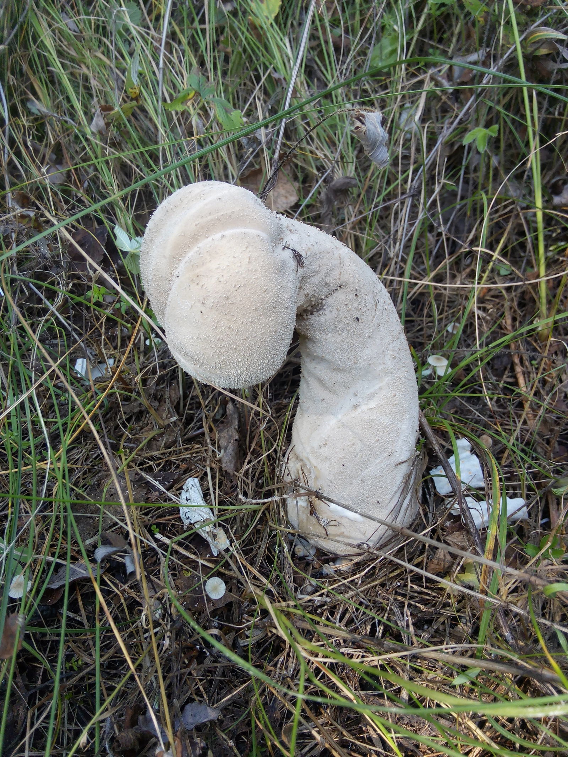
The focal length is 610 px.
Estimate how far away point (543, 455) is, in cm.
26.0
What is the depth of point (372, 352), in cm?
21.9
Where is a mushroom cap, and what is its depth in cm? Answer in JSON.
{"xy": [220, 283], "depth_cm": 17.0}
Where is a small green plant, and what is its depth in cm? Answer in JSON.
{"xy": [208, 98], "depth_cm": 25.2}
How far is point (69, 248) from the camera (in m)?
0.275
